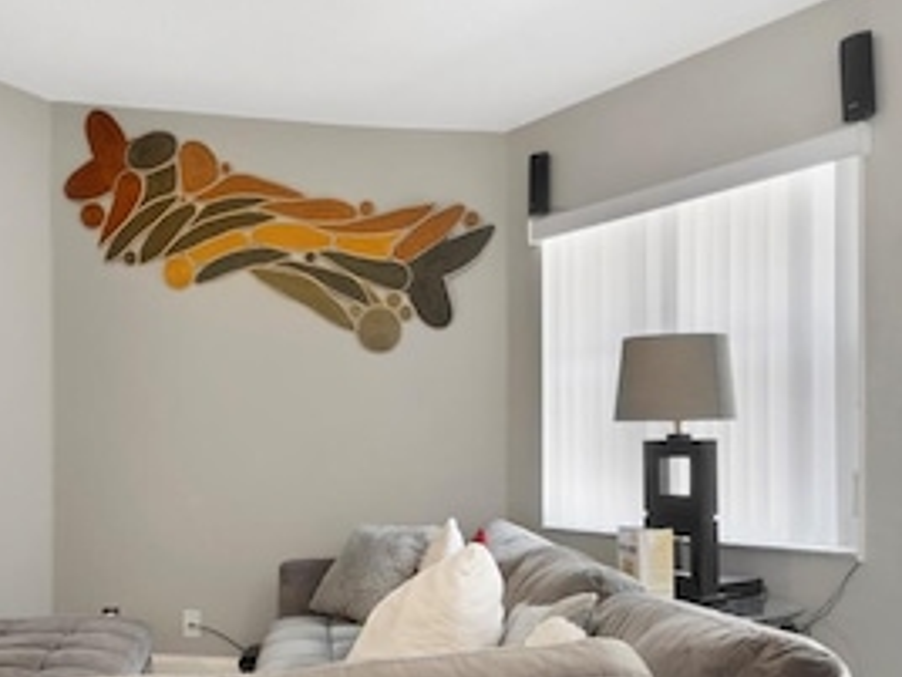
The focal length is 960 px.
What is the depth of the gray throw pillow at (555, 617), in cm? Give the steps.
Opposite edges: (505, 624), (593, 615)
True span ≈ 18.2 cm
Span in pixels = √((593 - 505)² + (624 - 615)²) = 88 px
Depth = focal length · true span / span in pixels = 960 · 18.2 / 88 = 198.5 cm
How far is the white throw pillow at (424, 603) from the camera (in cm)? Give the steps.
Opposite edges: (348, 654), (502, 635)
True span ≈ 34.8 cm
Span in pixels = √((502 - 348)² + (654 - 635)²) = 155 px
Depth = focal length · true span / span in pixels = 960 · 34.8 / 155 = 215.5 cm
